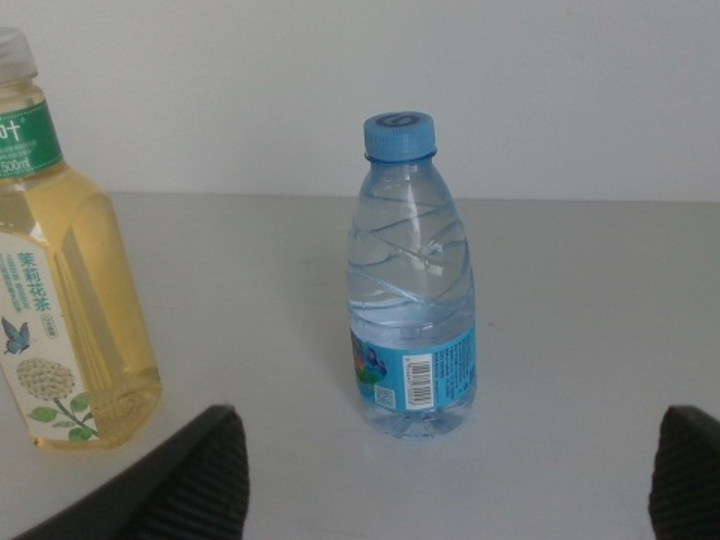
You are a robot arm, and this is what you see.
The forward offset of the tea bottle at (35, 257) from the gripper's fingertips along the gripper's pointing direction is 7.0 inches.
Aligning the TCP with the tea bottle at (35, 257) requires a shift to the left.
